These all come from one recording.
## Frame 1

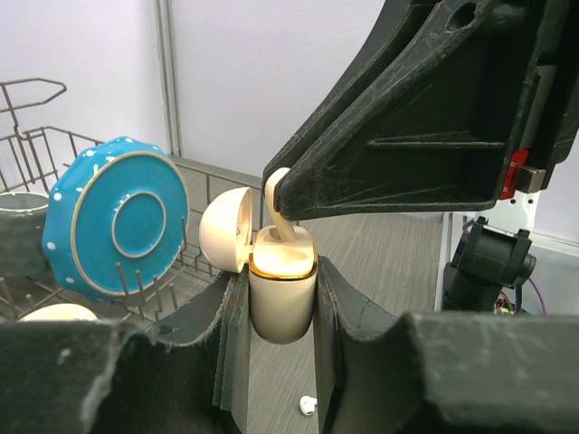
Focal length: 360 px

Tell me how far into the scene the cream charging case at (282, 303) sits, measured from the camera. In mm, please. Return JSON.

{"answer_mm": 107}

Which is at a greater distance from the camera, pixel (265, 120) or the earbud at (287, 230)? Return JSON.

{"answer": "pixel (265, 120)"}

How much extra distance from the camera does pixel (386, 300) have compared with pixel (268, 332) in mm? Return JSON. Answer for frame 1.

{"answer_mm": 419}

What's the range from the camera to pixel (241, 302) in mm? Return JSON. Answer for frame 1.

{"answer_mm": 96}

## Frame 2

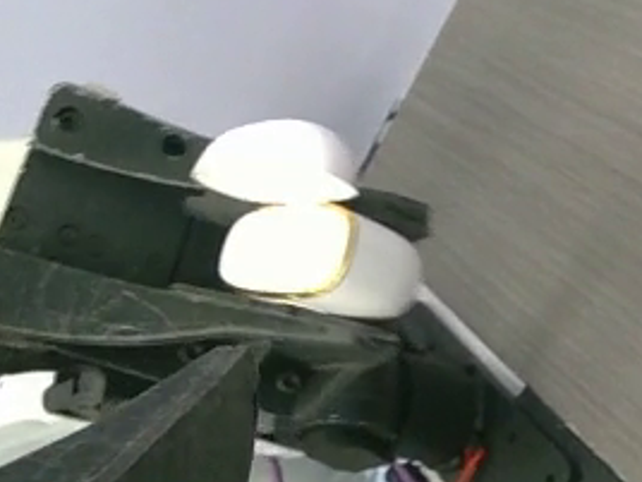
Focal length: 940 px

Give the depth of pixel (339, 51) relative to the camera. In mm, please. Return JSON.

{"answer_mm": 785}

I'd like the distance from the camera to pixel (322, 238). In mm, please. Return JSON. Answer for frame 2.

{"answer_mm": 212}

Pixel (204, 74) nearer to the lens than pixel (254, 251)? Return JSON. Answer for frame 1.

{"answer": false}

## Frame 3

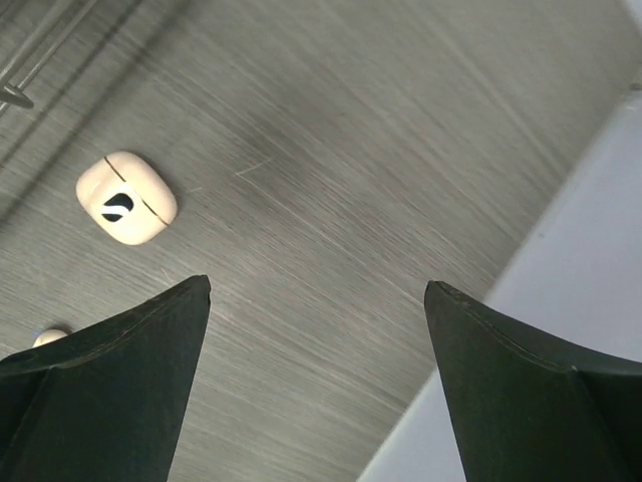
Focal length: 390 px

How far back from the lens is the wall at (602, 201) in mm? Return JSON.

{"answer_mm": 382}

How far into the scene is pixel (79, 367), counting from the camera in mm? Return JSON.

{"answer_mm": 70}

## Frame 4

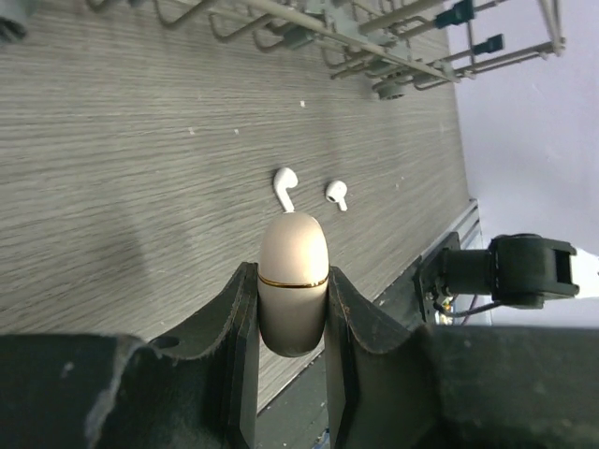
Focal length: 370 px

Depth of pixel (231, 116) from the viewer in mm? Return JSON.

{"answer_mm": 224}

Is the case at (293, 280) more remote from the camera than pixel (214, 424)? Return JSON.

{"answer": true}

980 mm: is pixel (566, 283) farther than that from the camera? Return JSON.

{"answer": false}

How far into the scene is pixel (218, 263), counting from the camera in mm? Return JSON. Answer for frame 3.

{"answer_mm": 275}

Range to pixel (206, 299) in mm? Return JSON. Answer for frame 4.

{"answer_mm": 201}

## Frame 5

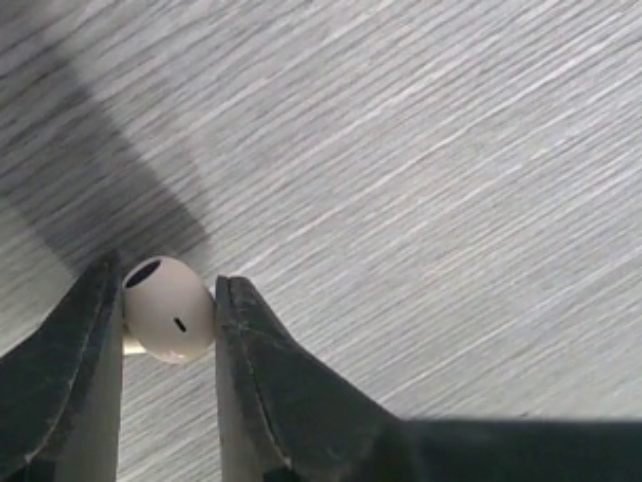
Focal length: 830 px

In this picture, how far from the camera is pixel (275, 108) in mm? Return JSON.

{"answer_mm": 138}

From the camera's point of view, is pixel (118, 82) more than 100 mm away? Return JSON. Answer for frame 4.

{"answer": true}

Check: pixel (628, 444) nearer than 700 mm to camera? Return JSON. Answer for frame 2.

{"answer": true}

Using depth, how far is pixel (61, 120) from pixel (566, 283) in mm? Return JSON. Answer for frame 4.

{"answer_mm": 489}

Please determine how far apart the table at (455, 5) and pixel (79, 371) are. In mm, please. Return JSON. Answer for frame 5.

{"answer_mm": 87}

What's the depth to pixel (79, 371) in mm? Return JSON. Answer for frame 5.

{"answer_mm": 93}

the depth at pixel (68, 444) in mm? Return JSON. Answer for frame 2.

{"answer_mm": 108}

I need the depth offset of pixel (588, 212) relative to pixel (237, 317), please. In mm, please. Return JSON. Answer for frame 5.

{"answer_mm": 78}

